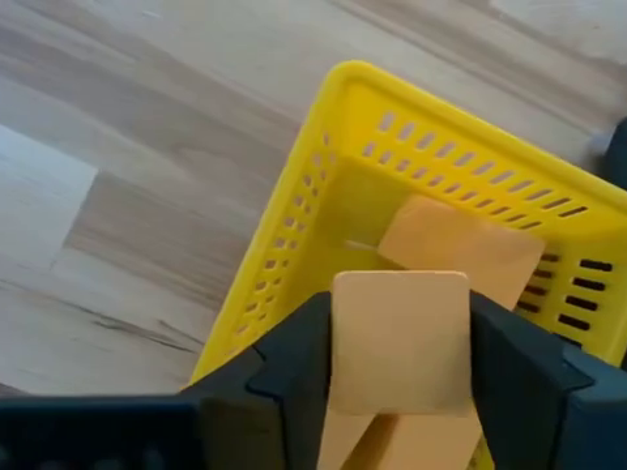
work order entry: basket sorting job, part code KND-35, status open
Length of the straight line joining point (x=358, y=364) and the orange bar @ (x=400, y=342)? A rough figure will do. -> 1 centimeter
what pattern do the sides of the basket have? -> rows of small slots
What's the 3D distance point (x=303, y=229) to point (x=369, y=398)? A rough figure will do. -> 8 centimeters
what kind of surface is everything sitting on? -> it's a light surface that looks like wood planks.
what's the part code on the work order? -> KND-35
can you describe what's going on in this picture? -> a dark gripper is holding a pale orange block over a yellow plastic basket. more blocks of a similar color are inside the basket, which sits on a wood-look surface.
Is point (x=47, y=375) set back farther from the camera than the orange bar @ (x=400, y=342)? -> yes
